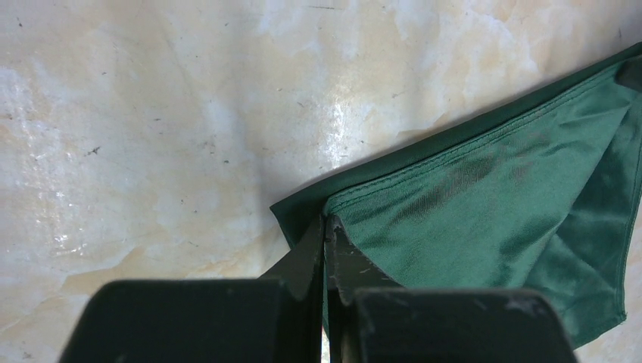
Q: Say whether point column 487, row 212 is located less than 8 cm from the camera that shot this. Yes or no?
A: No
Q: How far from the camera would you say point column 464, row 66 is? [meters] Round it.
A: 0.15 m
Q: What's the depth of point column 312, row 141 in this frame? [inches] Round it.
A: 6 in
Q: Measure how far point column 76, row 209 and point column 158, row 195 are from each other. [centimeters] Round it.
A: 3 cm
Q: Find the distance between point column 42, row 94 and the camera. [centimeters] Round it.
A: 10 cm
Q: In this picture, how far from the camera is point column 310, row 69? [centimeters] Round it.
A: 13 cm
